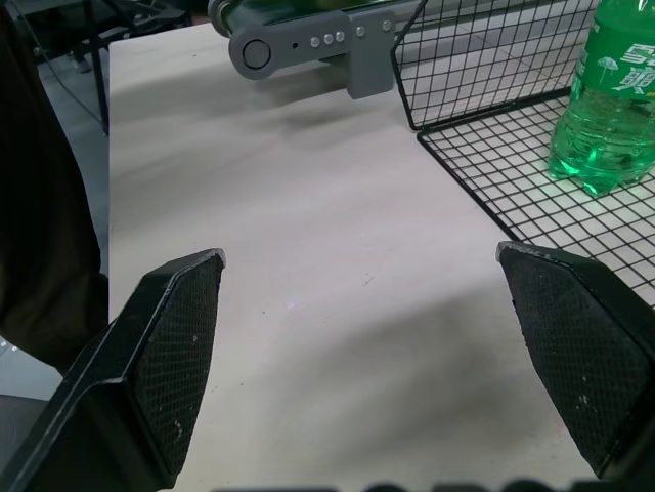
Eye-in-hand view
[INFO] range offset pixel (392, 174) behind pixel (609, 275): 21.2 cm
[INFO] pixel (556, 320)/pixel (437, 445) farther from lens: pixel (437, 445)
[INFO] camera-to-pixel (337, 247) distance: 23.9 cm
